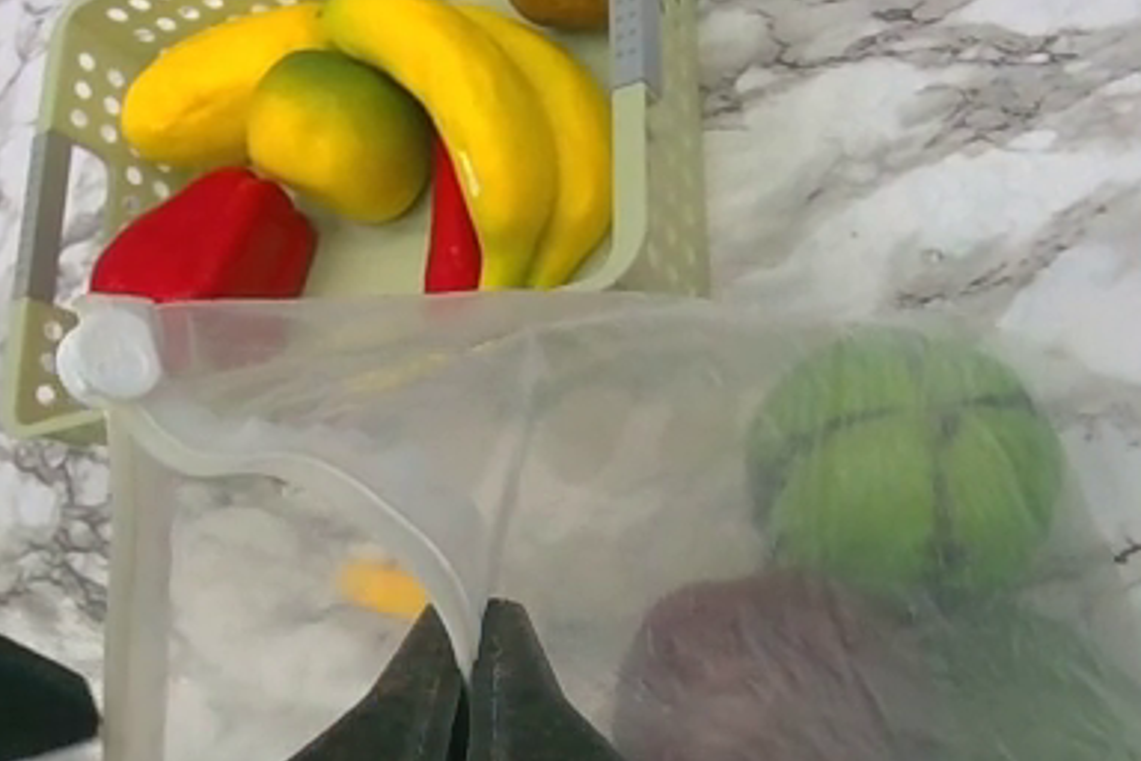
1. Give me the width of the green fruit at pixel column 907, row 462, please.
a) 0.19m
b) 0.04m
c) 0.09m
c) 0.09m
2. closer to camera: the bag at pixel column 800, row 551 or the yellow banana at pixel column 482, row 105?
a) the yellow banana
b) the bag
b) the bag
